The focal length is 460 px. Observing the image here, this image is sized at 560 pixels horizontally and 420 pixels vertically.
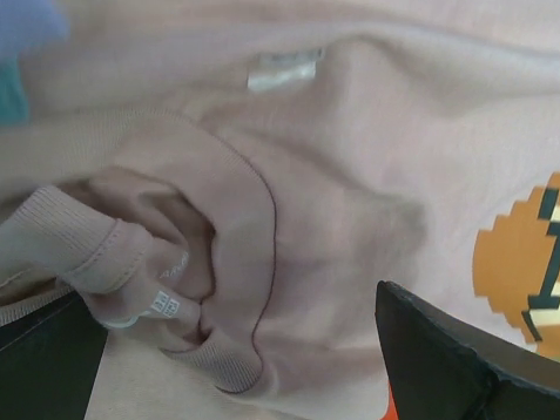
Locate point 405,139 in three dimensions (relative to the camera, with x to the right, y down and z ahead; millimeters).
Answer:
(44, -25, 161)

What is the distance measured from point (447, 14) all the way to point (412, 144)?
0.044 metres

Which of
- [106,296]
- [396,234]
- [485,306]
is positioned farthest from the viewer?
[485,306]

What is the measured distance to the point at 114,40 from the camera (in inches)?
4.96

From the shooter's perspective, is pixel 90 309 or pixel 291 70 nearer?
pixel 90 309

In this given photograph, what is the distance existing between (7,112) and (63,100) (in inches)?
1.22

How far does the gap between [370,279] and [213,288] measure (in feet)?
0.186

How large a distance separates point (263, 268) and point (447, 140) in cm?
8.2

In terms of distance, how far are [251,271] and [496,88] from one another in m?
0.109

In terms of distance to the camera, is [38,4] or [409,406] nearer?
[38,4]

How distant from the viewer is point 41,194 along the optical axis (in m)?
0.108

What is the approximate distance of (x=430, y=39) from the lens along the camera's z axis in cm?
15.0

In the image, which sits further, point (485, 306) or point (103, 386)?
point (485, 306)

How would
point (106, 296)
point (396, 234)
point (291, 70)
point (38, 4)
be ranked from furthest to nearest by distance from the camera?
point (396, 234), point (291, 70), point (106, 296), point (38, 4)

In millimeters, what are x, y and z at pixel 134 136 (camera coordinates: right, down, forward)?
(-42, -21, 132)

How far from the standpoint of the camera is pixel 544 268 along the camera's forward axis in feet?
0.647

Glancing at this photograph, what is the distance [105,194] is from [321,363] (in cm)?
9.3

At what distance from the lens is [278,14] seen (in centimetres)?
14.0

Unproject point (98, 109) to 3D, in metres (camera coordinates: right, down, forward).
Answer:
(-0.052, -0.028, 0.128)

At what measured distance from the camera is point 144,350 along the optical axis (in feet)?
0.513

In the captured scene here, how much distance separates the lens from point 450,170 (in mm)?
171

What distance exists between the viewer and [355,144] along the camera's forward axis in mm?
149

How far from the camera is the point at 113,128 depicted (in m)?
0.130
